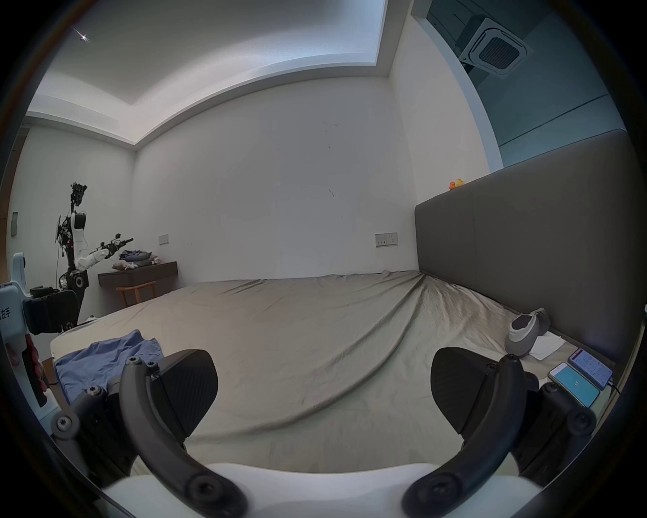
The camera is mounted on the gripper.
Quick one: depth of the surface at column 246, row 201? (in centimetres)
~146.0 centimetres
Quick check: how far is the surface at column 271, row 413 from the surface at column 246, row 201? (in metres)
~1.521 metres
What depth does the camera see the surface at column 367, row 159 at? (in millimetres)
~1352 millimetres
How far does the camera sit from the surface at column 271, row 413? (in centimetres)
~25.9 centimetres
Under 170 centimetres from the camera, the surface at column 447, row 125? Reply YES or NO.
YES
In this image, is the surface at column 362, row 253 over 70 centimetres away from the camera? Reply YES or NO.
YES
